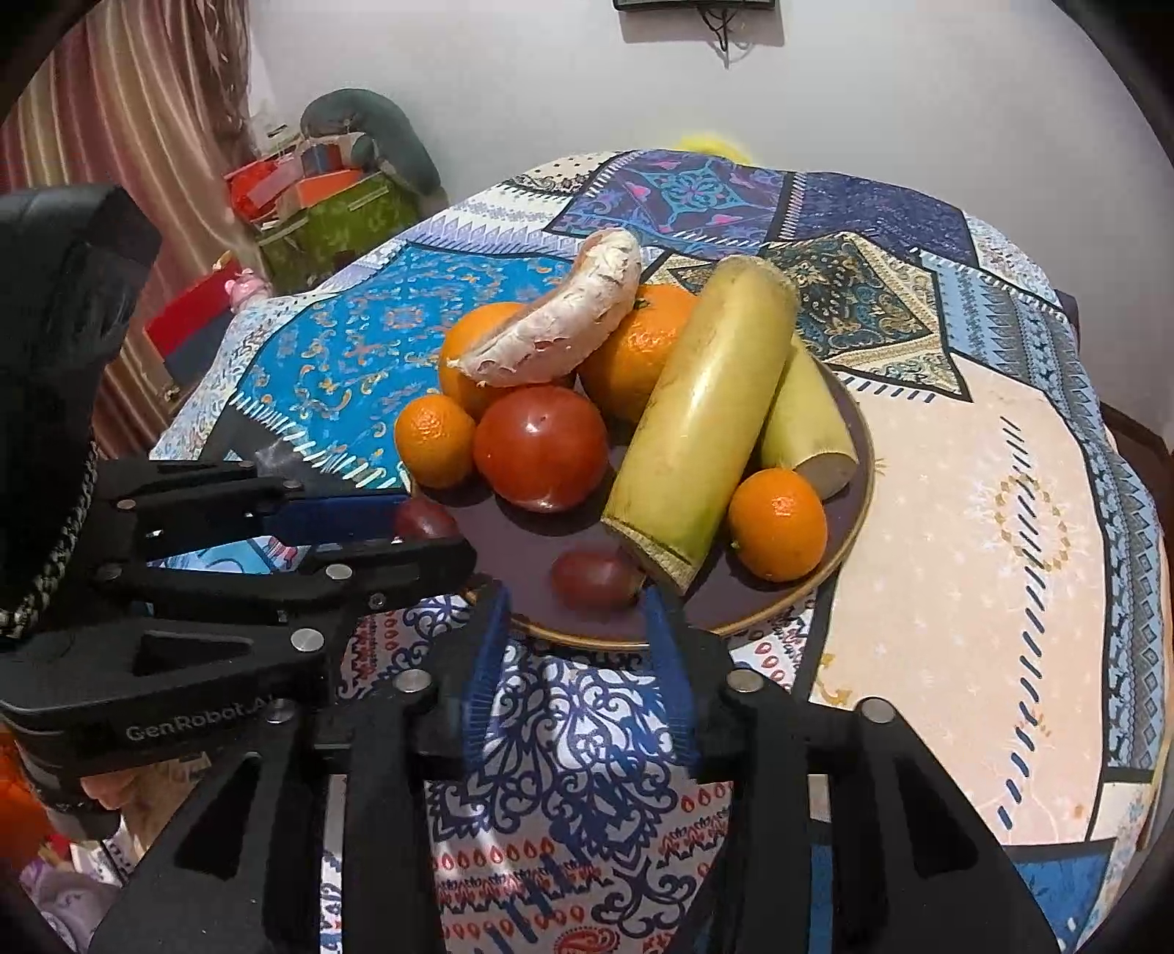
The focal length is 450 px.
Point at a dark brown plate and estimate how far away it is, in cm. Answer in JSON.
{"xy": [741, 597], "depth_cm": 12.9}
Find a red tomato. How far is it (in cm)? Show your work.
Position in the image: (541, 445)
Endpoints: (473, 458), (607, 441)
Apparent size = sqrt((607 - 473)**2 + (458 - 441)**2) = 135 px
Actual size ~ 4.9 cm
Distance = focal length * actual size / apparent size = 450 * 4.9 / 135 = 16.3 cm
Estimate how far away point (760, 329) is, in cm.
13.0
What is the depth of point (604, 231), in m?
0.182
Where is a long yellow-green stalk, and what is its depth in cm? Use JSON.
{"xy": [696, 433], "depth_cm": 12.7}
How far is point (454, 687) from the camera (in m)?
0.077
